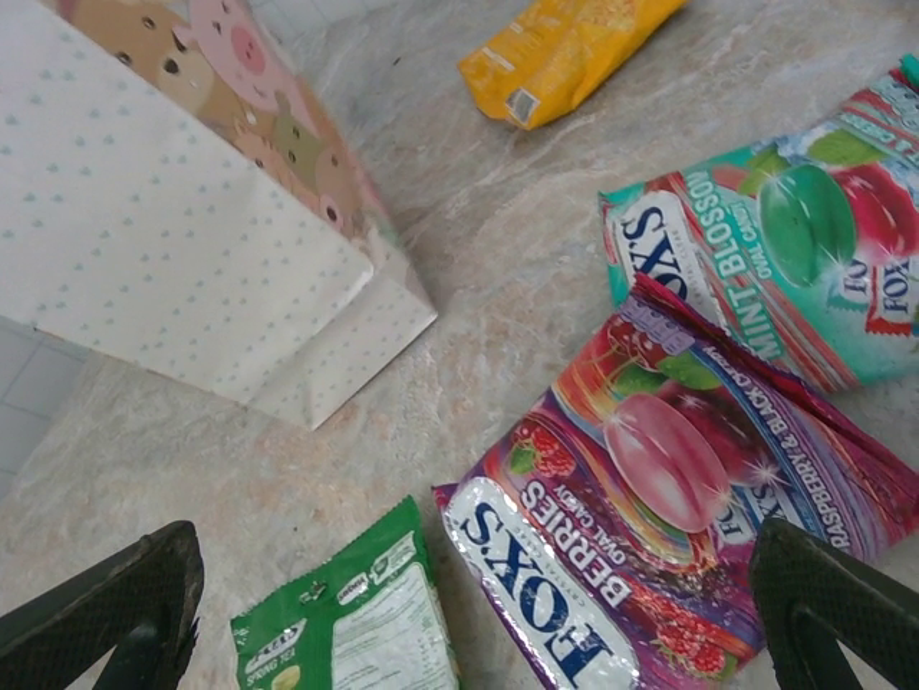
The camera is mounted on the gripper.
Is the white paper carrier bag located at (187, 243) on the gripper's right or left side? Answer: Left
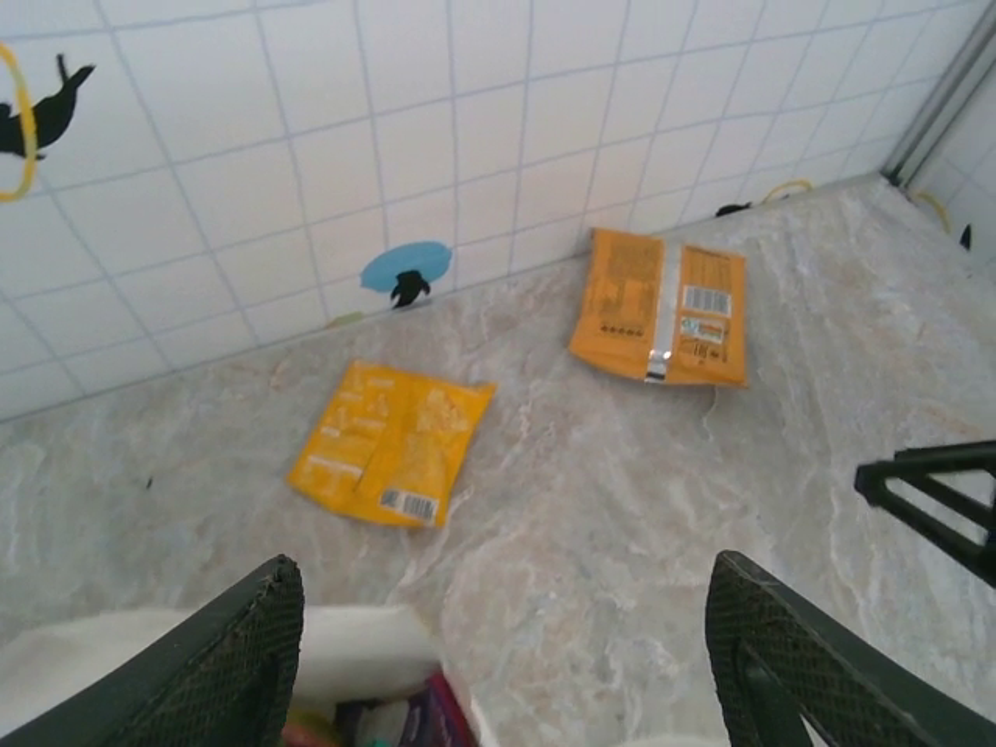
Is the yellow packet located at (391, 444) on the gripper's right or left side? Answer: Left
